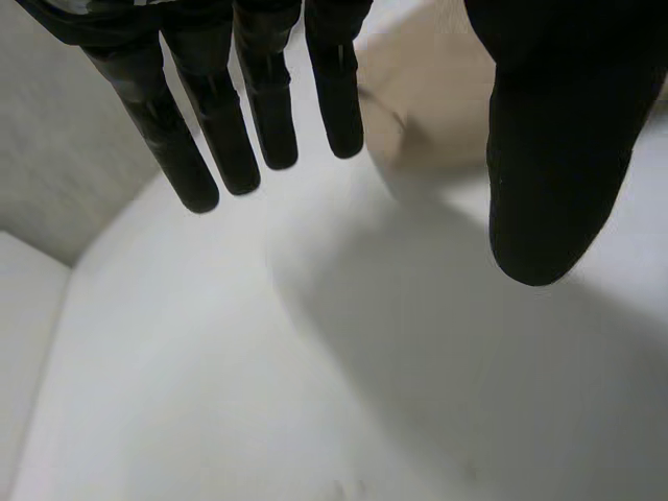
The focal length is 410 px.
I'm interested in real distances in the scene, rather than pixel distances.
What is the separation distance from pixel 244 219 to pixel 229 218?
0.028 meters

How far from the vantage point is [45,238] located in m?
0.598

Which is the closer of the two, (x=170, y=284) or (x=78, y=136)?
(x=170, y=284)

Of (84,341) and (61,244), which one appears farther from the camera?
(61,244)

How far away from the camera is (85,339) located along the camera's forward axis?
1.459 ft

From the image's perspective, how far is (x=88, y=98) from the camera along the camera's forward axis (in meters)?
0.540

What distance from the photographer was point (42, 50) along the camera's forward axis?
0.500 metres

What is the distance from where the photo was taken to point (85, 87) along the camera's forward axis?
53.3 centimetres

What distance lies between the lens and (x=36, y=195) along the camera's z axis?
1.866 feet

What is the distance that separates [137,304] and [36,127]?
0.993ft

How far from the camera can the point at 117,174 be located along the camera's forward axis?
59.6 cm

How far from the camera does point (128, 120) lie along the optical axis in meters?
0.570

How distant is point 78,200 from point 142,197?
8.9cm

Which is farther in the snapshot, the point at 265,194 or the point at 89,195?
the point at 89,195

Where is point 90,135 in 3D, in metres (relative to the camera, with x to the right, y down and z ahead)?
(-0.337, -0.164, 0.560)

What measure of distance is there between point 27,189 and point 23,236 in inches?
2.85

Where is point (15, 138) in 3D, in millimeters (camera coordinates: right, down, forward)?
(-418, -151, 530)

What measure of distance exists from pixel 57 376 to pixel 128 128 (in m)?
0.339

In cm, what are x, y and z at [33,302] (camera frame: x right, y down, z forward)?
(-38.1, 6.1, 51.3)

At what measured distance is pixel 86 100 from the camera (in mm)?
540

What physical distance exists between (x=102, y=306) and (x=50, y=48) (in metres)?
0.326
